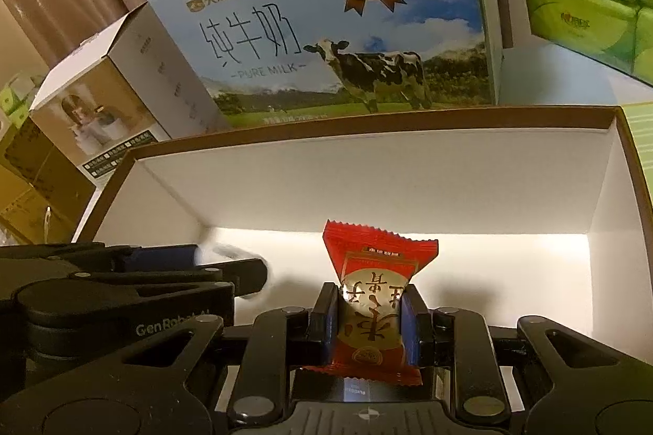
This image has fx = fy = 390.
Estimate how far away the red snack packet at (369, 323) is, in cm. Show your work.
True span ≈ 5.1 cm
Edge pixels: (363, 378), (382, 230)
Span in pixels = √((382 − 363)² + (378 − 230)²) = 149 px
Depth = focal length × true span ÷ span in pixels = 390 × 5.1 ÷ 149 = 13.3 cm
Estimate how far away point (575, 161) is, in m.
0.19
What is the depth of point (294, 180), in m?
0.26
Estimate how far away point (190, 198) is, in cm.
31.5
